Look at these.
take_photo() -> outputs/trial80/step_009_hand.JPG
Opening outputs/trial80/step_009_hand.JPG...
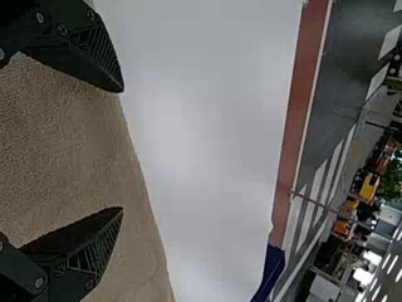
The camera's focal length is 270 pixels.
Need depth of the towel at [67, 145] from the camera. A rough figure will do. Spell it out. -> Twenty-three centimetres
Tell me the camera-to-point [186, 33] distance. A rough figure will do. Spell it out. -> Thirty centimetres
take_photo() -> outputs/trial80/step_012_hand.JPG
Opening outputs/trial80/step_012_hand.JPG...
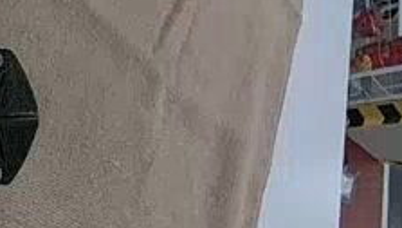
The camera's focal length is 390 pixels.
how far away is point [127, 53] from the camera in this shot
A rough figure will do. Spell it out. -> Twenty-nine centimetres
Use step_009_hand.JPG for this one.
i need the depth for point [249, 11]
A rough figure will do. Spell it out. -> Thirty-seven centimetres
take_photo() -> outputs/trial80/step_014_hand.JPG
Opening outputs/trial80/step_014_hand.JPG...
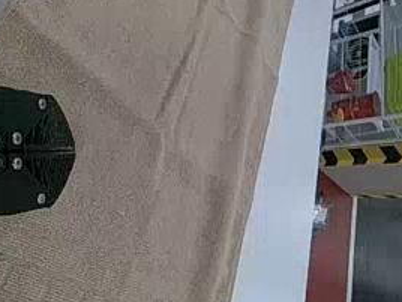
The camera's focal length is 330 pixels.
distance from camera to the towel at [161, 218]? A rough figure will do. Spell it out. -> Thirty-one centimetres
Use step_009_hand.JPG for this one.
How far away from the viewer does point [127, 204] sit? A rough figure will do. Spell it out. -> Thirty-one centimetres
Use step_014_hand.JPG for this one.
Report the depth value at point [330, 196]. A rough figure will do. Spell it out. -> Two hundred sixty-three centimetres
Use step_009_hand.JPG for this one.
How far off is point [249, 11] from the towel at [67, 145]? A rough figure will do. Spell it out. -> Twenty-nine centimetres
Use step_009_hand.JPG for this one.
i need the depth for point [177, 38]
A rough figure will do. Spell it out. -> Thirty centimetres
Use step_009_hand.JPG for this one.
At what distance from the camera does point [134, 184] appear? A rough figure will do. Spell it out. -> Thirty-one centimetres
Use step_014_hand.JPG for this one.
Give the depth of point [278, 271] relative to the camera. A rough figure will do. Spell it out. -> Forty-five centimetres
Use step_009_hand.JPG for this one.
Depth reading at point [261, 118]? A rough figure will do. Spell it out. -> Fifty-one centimetres
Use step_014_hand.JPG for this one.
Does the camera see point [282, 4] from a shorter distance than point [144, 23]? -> No
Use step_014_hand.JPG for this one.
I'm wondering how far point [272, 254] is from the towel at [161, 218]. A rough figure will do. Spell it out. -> Twenty-one centimetres
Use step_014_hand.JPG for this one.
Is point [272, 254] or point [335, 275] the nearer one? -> Point [272, 254]
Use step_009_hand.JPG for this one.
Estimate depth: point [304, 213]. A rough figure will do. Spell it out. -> Four hundred seventy-seven centimetres
